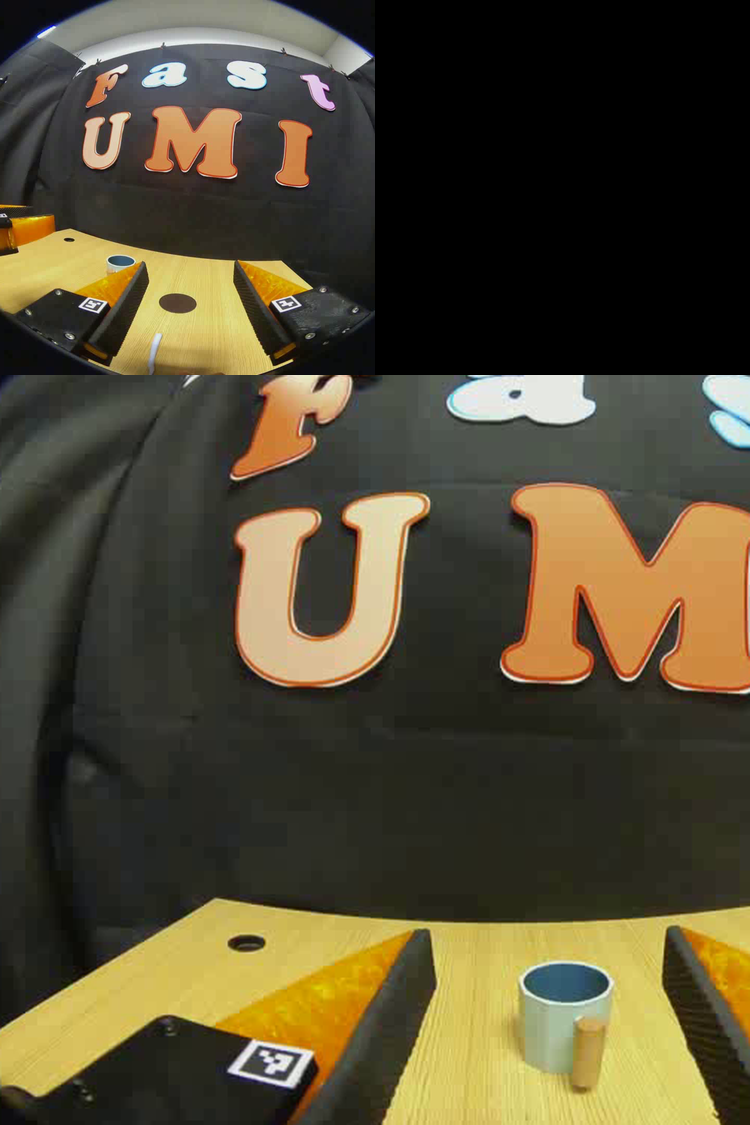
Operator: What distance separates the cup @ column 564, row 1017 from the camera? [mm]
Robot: approx. 248 mm
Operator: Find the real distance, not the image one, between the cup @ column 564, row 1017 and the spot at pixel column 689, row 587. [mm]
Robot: approx. 566 mm
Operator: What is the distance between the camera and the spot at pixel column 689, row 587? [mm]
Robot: approx. 462 mm
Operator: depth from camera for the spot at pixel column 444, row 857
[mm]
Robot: approx. 593 mm
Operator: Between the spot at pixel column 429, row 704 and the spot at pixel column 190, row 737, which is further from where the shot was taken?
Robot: the spot at pixel column 190, row 737
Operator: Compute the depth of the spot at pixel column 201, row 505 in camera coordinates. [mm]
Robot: approx. 671 mm
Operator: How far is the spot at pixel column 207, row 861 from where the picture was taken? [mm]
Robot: approx. 708 mm
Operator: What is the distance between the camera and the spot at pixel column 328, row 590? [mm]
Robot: approx. 589 mm
